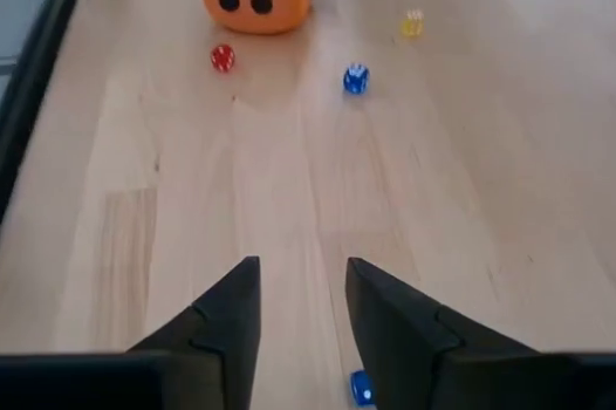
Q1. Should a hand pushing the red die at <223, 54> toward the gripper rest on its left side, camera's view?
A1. Yes

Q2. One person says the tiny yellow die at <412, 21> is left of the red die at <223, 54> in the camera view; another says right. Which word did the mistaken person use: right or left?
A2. Left

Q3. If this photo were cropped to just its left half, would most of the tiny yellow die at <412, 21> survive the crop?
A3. No

